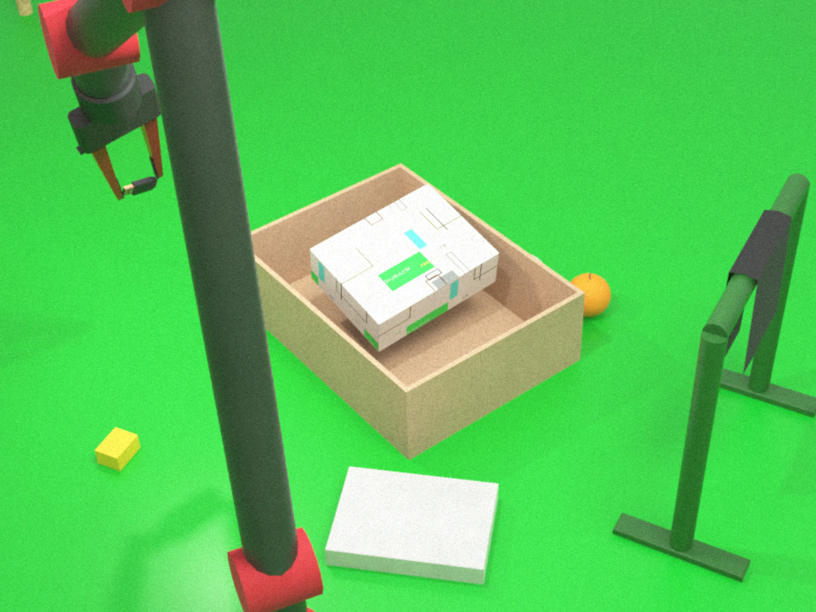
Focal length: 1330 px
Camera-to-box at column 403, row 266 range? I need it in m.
The box at column 403, row 266 sits about 1.79 meters away.
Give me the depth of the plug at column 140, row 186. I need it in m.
It's 1.57 meters away.
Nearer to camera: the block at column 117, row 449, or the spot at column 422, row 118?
The block at column 117, row 449 is closer.
